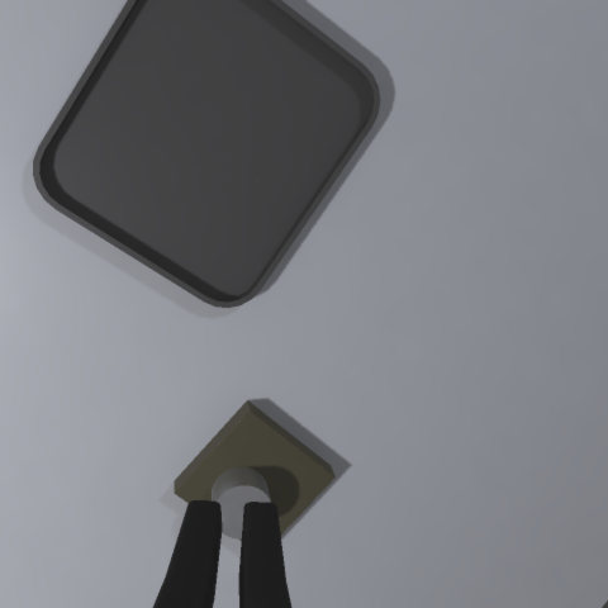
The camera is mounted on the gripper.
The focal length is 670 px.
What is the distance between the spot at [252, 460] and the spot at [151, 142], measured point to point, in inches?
around 7.1 in
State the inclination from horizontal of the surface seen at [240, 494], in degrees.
around 0 deg
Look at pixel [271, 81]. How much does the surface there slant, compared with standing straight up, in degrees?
around 90 deg
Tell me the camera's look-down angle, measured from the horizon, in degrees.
around 73 deg
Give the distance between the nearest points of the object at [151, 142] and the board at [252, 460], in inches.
around 2.3 in
